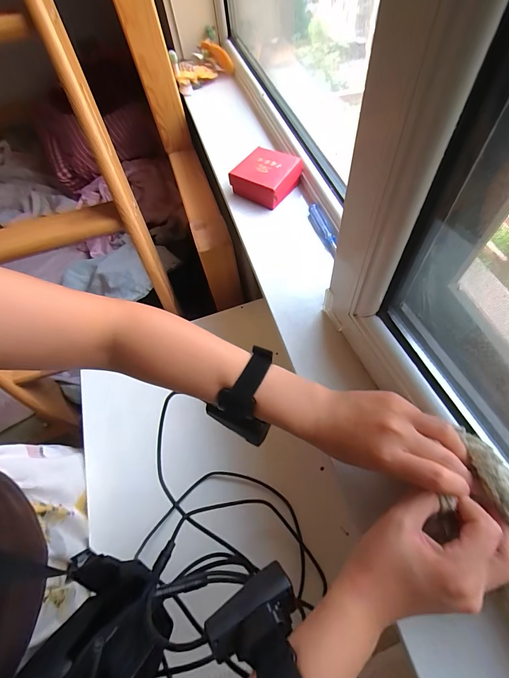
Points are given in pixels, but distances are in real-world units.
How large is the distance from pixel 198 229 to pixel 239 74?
1.240 feet

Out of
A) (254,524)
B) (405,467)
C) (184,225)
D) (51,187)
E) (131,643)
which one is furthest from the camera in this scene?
(51,187)

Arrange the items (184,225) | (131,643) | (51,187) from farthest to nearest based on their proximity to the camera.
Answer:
(51,187) > (184,225) > (131,643)

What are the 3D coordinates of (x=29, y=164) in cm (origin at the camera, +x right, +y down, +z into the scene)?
(-94.7, -74.8, 141.9)

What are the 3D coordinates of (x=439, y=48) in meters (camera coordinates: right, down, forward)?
(0.094, -0.149, 0.153)

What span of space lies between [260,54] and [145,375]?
2.611ft

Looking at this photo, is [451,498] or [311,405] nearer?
[451,498]

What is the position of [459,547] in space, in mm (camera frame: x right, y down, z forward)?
(140, 141, 224)

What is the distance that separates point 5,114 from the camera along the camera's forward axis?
1357mm

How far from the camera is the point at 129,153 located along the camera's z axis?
125.9 centimetres

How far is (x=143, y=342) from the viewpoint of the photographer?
12.24 inches

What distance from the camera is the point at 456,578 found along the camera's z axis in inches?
8.58

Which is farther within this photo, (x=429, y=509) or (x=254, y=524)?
(x=254, y=524)

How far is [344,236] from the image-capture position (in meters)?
0.322

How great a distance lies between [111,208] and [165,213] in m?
0.507

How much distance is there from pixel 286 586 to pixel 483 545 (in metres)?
0.149

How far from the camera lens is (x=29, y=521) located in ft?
1.360

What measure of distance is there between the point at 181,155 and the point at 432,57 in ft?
2.360

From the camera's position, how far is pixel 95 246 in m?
1.122

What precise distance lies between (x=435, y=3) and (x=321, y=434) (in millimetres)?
292

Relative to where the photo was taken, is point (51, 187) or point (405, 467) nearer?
point (405, 467)

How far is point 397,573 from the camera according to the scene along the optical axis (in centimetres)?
23.3

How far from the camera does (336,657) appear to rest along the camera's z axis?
0.741 ft
